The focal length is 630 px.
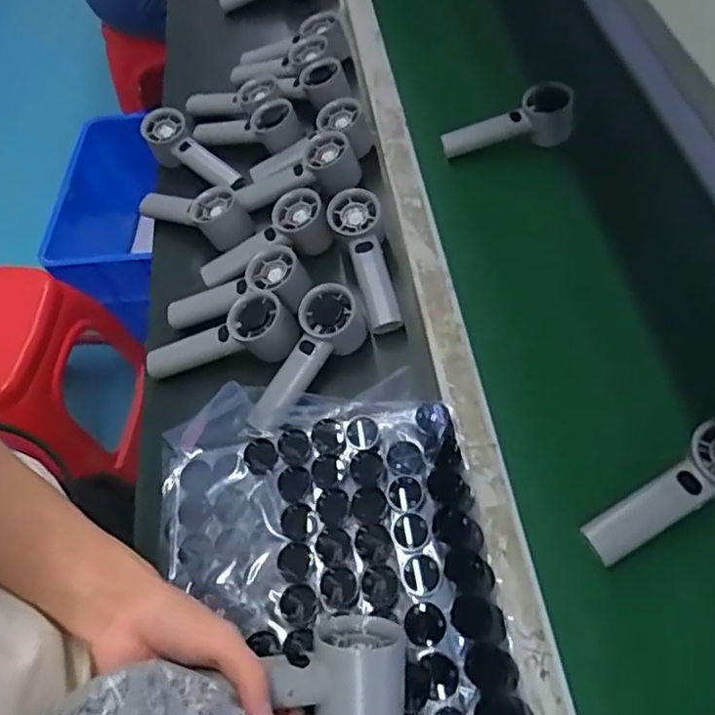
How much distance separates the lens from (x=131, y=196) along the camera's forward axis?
164.0cm

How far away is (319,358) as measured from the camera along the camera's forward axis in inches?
24.14

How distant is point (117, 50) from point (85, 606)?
146.6 centimetres

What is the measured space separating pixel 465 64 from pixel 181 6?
53.2 centimetres

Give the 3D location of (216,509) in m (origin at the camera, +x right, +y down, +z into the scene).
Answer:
(-0.124, 0.131, 0.556)

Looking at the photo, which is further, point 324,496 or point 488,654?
point 324,496

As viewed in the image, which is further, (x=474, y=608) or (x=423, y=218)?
(x=423, y=218)

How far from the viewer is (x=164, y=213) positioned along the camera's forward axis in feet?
2.427

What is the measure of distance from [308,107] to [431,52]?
0.458 metres

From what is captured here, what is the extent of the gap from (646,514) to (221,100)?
0.704 m

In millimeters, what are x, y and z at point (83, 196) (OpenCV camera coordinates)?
(-746, -439, 1663)

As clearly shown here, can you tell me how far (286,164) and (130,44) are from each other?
3.209ft

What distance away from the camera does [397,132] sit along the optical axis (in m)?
0.793

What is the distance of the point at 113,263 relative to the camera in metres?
1.260

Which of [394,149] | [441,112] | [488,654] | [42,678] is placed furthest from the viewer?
[441,112]

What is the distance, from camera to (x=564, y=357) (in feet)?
2.389

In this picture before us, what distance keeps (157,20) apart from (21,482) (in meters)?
1.253

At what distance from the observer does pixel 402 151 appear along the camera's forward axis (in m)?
0.779

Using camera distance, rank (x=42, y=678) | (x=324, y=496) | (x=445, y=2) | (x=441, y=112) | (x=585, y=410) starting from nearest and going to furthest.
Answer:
(x=42, y=678)
(x=324, y=496)
(x=585, y=410)
(x=445, y=2)
(x=441, y=112)

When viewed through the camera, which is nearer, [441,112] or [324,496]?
[324,496]

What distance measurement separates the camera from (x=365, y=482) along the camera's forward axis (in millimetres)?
543

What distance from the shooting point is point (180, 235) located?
0.732 metres

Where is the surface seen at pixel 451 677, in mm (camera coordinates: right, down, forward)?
(67, 226, 466)
